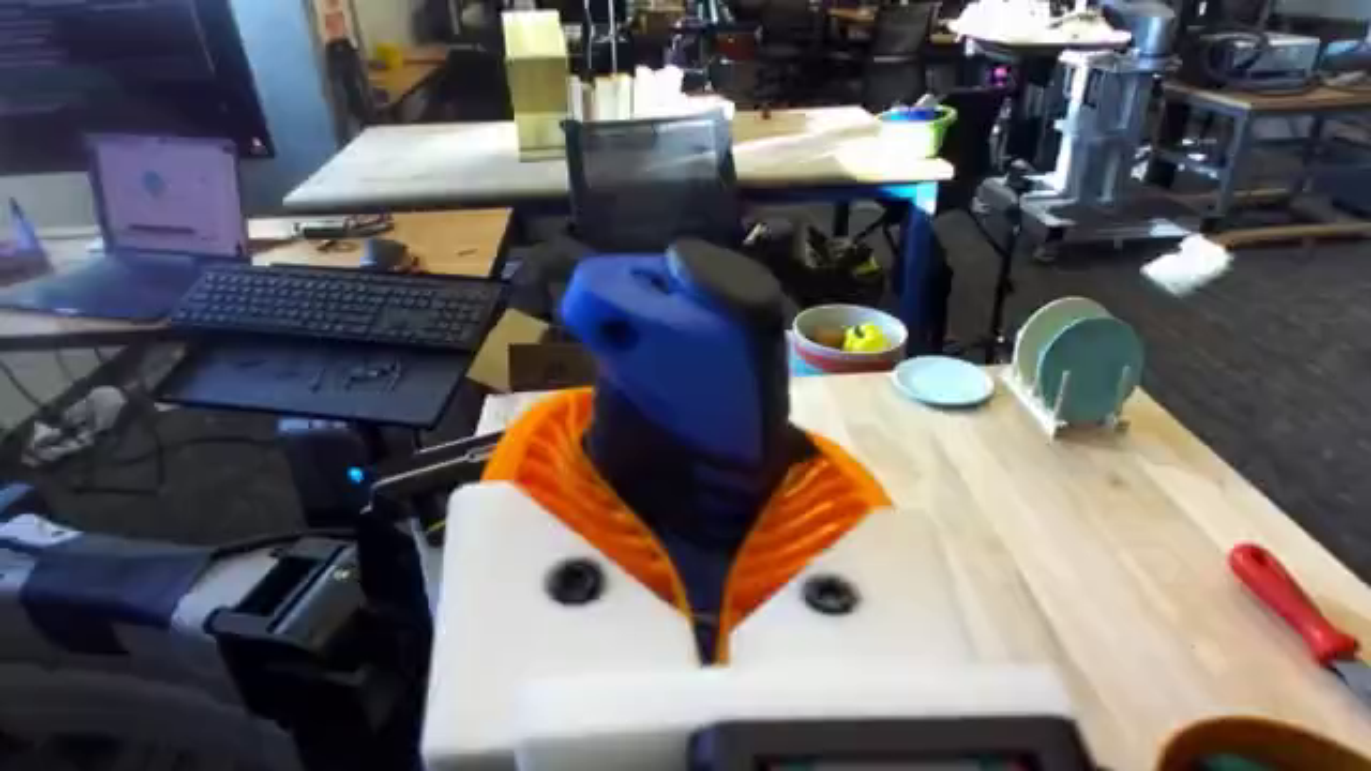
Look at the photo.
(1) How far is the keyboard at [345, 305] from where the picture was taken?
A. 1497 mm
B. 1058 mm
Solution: B.
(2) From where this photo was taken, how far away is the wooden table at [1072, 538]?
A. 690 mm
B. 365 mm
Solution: A.
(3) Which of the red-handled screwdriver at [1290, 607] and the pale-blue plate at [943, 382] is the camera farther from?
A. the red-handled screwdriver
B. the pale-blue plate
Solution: B.
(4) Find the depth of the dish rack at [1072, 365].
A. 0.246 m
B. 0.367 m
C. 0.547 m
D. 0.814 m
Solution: D.
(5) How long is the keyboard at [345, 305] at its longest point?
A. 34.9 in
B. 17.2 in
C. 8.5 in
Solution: B.
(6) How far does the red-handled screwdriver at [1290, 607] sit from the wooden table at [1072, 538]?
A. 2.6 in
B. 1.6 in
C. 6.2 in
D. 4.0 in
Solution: C.
